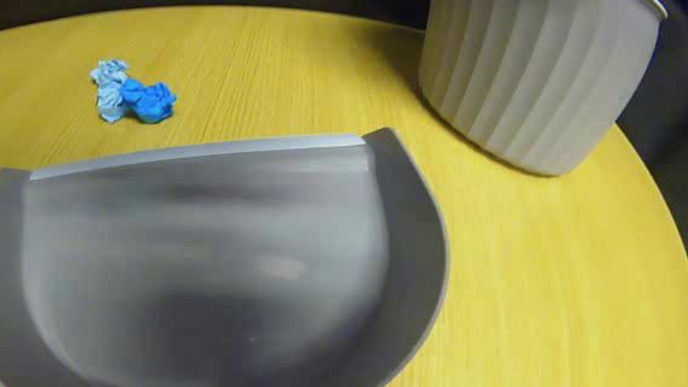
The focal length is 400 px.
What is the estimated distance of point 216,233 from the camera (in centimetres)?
16.0

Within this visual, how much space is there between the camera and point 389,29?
1.557 feet

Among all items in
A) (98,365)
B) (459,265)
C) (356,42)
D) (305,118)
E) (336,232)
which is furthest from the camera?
(356,42)

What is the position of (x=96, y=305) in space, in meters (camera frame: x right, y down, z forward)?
(-0.102, 0.053, 0.131)

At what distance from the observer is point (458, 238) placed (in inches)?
9.37

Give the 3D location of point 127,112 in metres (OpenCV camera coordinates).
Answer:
(-0.162, -0.079, 0.265)

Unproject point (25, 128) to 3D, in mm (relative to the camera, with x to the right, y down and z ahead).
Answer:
(-253, -77, 239)

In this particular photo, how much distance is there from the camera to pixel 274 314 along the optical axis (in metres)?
0.15

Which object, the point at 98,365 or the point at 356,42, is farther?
the point at 356,42

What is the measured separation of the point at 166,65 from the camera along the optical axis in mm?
325

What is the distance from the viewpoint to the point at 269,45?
14.84 inches

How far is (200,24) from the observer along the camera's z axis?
1.324 feet

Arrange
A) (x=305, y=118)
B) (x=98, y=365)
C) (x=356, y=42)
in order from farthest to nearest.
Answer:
1. (x=356, y=42)
2. (x=305, y=118)
3. (x=98, y=365)

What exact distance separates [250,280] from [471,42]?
249 millimetres

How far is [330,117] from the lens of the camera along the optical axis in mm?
299

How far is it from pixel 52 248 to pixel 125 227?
3.9 centimetres

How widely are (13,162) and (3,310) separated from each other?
177mm

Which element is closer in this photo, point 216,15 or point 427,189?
point 427,189

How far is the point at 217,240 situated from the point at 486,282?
160 mm

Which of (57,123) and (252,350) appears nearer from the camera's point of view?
(252,350)

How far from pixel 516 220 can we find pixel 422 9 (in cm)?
36.8

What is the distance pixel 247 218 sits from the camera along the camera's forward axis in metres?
0.17

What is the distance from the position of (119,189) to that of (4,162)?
16.2 centimetres
